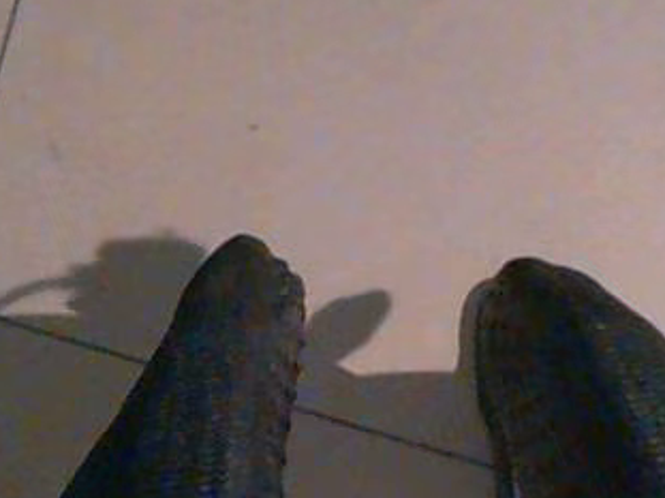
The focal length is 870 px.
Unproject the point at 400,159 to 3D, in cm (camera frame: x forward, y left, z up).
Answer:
(61.7, -4.9, 6.4)

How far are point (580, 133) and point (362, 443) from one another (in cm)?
26.9

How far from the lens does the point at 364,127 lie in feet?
2.04

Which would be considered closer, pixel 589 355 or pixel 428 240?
pixel 589 355

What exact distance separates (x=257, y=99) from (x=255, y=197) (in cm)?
7.2

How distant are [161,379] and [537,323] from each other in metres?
0.04

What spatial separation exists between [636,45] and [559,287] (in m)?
0.56

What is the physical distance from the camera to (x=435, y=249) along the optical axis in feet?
2.02

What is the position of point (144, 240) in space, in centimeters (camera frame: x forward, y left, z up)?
(64.0, 14.1, 0.6)

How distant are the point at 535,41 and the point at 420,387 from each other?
259 mm

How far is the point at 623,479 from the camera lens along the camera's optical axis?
0.215 ft

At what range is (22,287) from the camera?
0.65 m

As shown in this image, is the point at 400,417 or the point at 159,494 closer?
the point at 159,494

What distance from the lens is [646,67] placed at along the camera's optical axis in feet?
1.97

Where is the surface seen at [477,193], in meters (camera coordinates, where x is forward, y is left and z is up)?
(0.611, -0.103, 0.039)

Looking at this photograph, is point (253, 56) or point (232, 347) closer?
point (232, 347)

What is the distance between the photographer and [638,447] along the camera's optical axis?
6.6 cm

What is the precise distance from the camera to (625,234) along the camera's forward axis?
0.60 m

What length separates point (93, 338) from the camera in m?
0.65

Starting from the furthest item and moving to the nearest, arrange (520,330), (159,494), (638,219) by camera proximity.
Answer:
(638,219), (520,330), (159,494)

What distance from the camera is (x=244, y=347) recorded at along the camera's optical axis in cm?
7.8

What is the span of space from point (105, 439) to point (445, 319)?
1.812 feet

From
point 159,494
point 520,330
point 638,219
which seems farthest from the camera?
point 638,219
